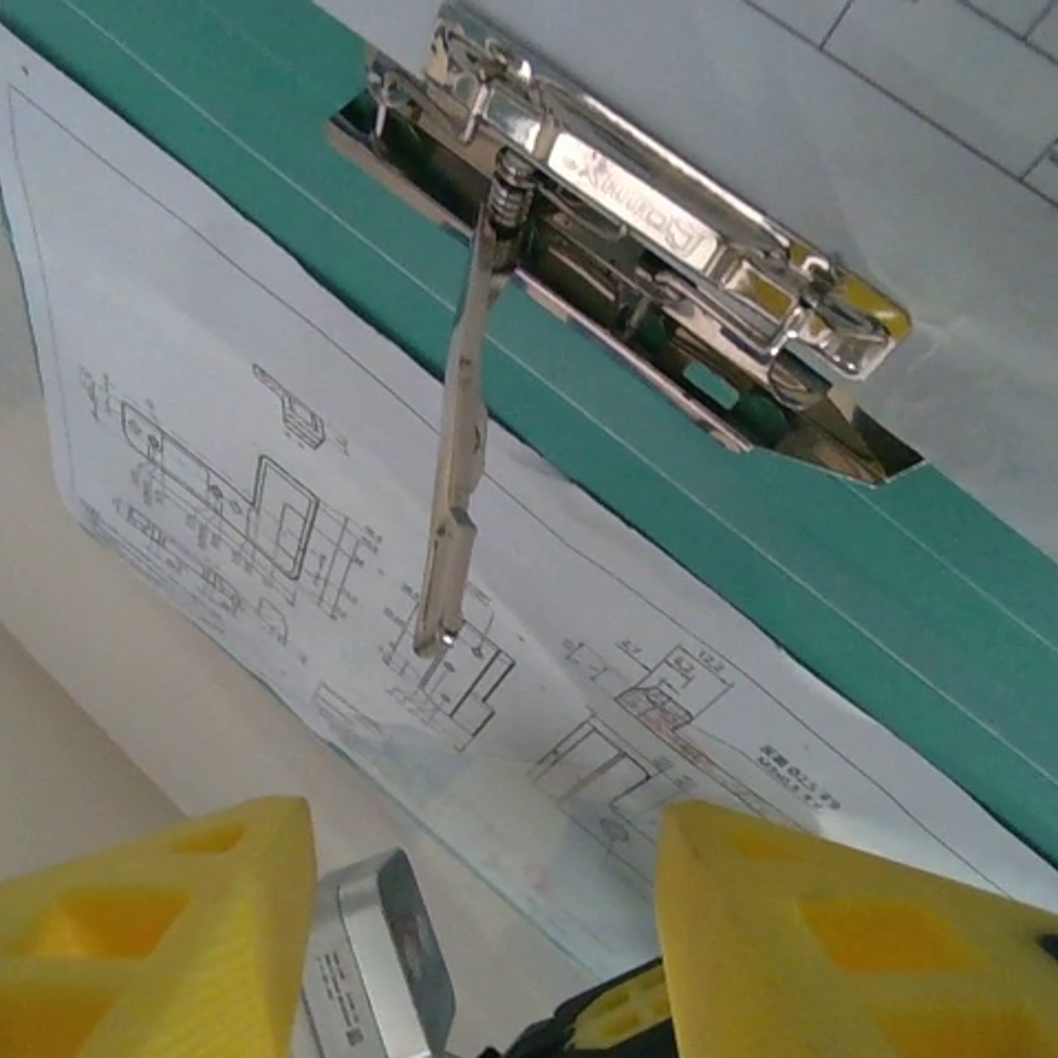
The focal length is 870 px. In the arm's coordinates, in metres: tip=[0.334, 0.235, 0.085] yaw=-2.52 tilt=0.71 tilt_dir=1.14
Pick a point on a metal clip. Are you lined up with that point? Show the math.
Metal clip: pixel (655, 208)
Spot straight below the gripper: (756, 491)
Error right in the picture: about -0.022 m
Error up in the picture: about 0.040 m
Picture right, in the arm's axes = (cos(yaw), sin(yaw)) = (cos(-2.52), sin(-2.52)) = (-0.813, -0.582)
Picture up, in the arm's axes = (-sin(yaw), cos(yaw)) = (0.582, -0.813)
Move = error right * picture right + error up * picture up = -0.022 * (-0.813, -0.582) + 0.040 * (0.582, -0.813) = (0.041, -0.020) m
New position = tip + move = (0.334, 0.235) + (0.041, -0.020) = (0.375, 0.215) m
Distance to move = sqrt(0.041^2 + (-0.020)^2) = 0.046 m
Lined up (within 0.02 m)? 0.046 >= 0.02, so no
